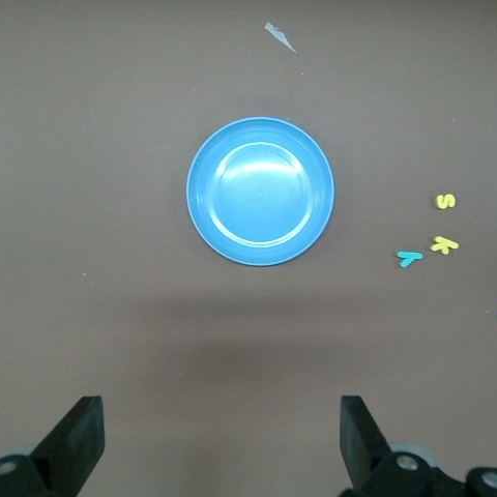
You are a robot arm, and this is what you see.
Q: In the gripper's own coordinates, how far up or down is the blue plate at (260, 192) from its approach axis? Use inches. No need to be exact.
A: up: 4 inches
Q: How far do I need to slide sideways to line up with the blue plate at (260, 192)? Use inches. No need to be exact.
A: right: 1 inch
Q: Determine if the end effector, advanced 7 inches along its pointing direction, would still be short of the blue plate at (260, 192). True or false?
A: true
